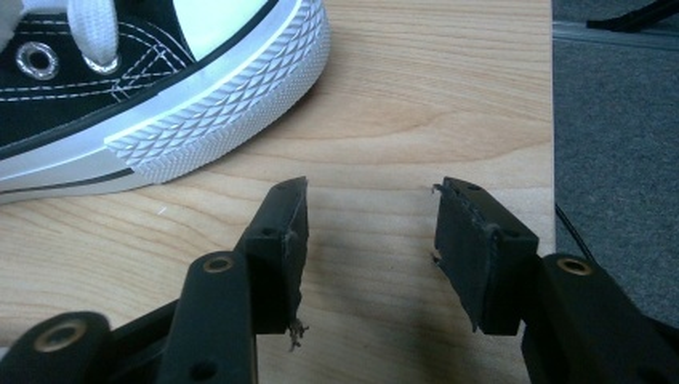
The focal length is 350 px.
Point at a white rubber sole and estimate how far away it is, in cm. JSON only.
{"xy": [188, 125], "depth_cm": 11.2}
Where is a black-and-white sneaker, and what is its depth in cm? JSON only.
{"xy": [144, 84], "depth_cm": 10.6}
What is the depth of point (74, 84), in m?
0.102
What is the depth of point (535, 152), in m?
0.125
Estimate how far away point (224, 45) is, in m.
0.108
